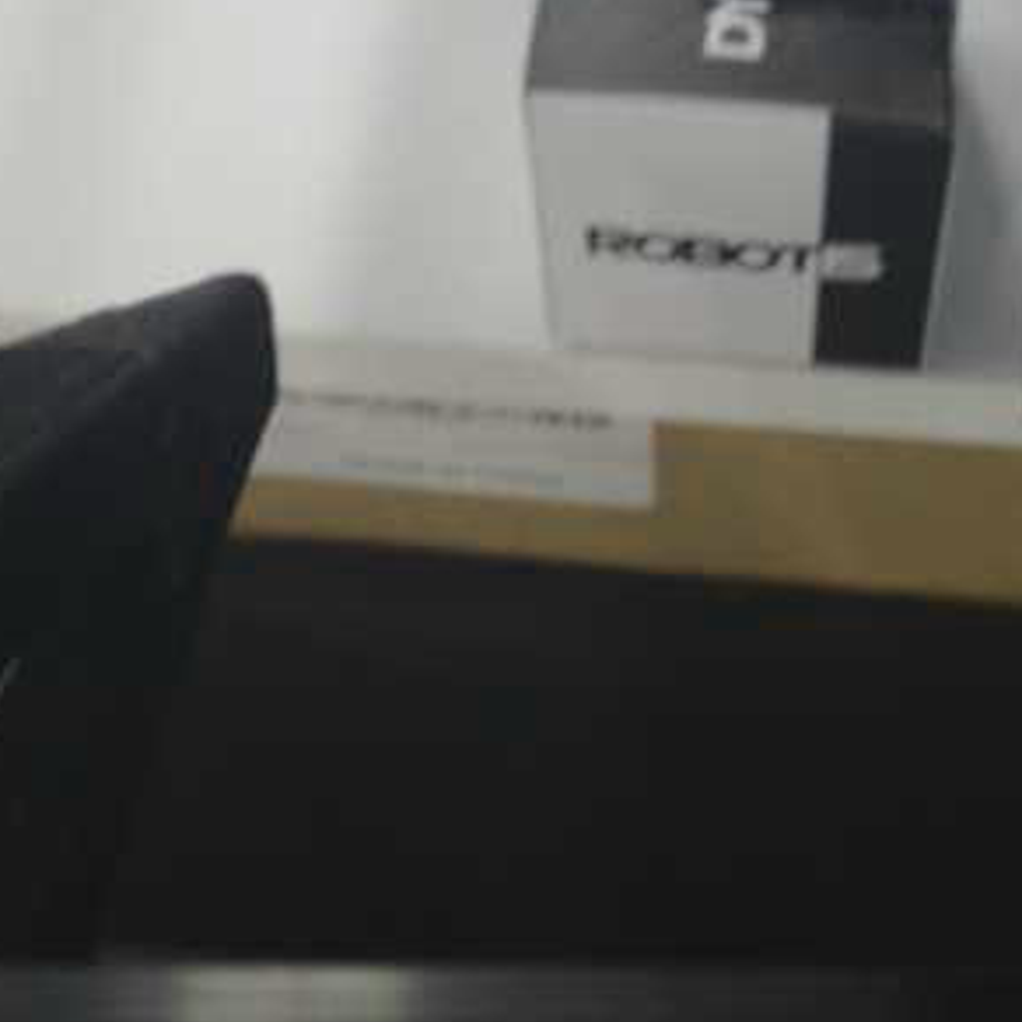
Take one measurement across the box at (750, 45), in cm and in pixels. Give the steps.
Physical span ≈ 4.5 cm
Edge pixels: (536, 33), (948, 57)
Span in the image = √((948 − 536)² + (57 − 33)²) = 413 px
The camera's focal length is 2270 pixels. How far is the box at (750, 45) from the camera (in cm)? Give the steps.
Distance from the camera = focal length × physical span / span in the image = 2270 × 4.5 / 413 = 24.7 cm
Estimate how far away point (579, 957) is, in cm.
35.8
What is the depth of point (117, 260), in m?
0.305
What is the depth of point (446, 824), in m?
0.371
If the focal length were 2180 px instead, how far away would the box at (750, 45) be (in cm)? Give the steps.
Distance from the camera = focal length × physical span / span in the image = 2180 × 4.5 / 413 = 23.8 cm
